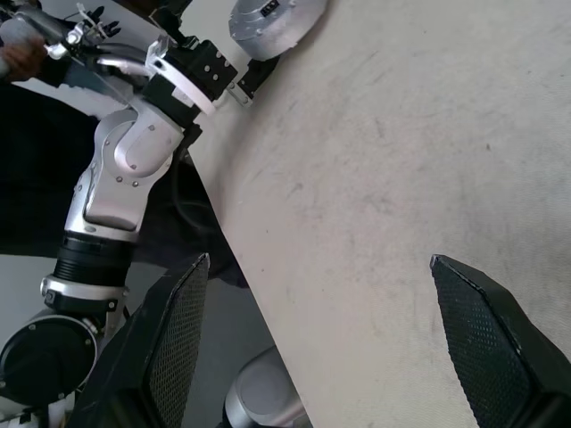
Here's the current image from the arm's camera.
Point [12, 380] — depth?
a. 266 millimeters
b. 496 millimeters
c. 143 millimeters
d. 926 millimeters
a
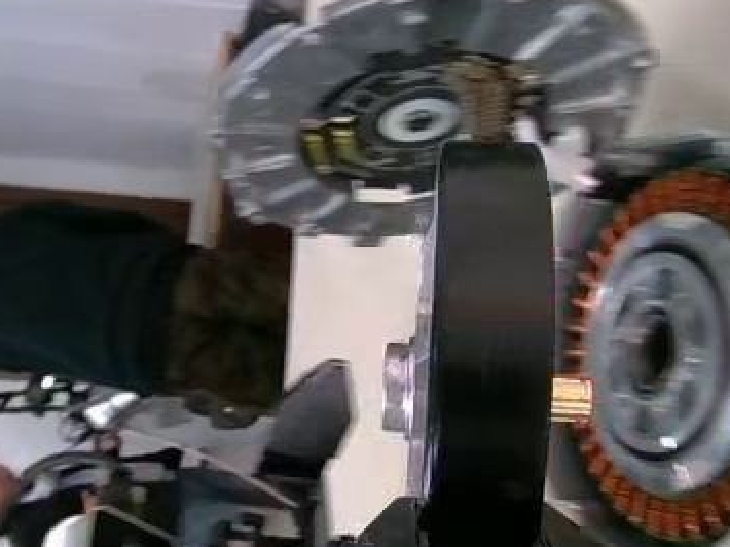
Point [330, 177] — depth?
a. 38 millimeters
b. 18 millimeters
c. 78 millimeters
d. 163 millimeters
d
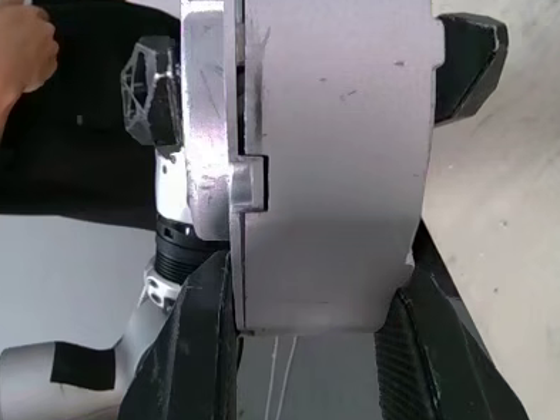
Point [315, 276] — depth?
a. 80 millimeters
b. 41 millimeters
a
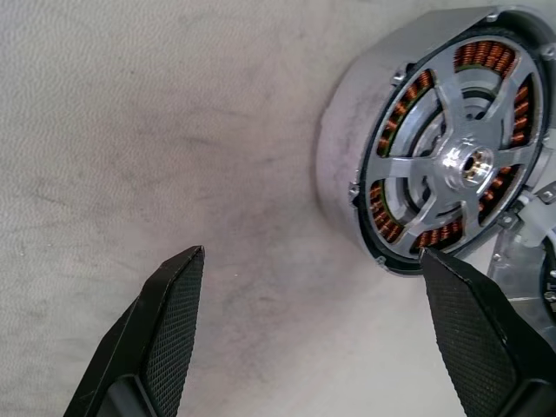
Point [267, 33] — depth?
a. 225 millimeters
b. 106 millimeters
b
